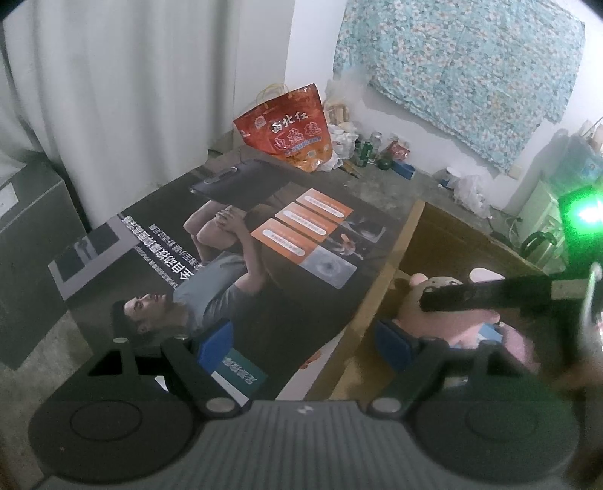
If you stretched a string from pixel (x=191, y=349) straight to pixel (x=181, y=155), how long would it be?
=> About 1151 millimeters, straight-line.
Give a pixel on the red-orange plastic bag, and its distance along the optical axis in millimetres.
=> (x=290, y=132), 1211 millimeters
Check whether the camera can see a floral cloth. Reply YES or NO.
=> YES
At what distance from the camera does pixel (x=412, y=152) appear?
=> That's 1579 millimeters.
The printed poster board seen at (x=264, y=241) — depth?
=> I'd say 462 millimeters.
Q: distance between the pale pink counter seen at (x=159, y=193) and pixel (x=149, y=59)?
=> There isn't a pale pink counter in this view.
